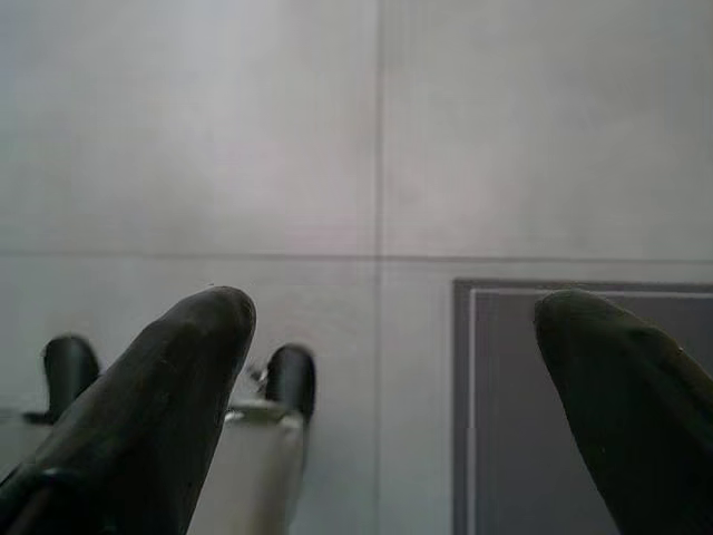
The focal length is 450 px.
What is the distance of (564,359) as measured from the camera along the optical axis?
3.51 inches

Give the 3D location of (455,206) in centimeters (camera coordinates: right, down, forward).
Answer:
(14.2, -8.2, 65.8)

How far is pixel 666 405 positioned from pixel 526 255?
631 mm

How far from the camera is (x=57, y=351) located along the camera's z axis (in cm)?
63.1

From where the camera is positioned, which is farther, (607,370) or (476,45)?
(476,45)

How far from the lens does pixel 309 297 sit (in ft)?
2.136

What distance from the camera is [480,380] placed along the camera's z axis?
64.2 cm

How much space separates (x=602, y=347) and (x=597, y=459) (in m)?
0.021

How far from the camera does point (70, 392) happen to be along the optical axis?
0.619 metres

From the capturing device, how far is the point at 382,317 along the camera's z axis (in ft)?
2.143

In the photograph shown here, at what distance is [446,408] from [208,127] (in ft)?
1.752

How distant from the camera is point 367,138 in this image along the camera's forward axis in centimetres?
65.3

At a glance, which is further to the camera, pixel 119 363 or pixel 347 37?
pixel 347 37

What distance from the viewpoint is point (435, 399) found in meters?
0.653

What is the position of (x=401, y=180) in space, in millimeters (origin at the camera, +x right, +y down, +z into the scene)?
(64, -120, 655)

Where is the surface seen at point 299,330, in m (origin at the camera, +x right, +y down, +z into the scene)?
(-0.085, 0.098, 0.650)

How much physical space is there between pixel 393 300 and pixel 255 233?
0.222 meters

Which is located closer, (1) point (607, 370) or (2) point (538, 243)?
(1) point (607, 370)

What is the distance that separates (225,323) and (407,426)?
2.025 feet

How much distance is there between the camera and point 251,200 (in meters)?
0.648
